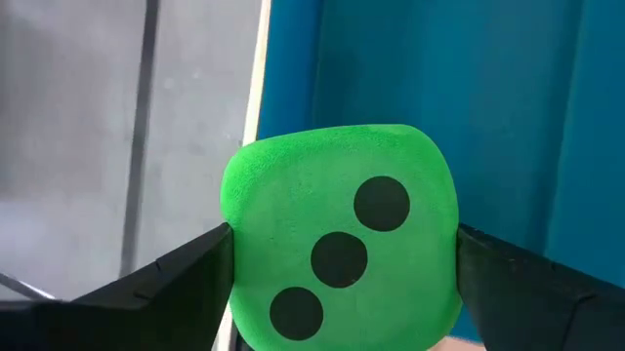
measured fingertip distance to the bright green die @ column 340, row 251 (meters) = 0.012
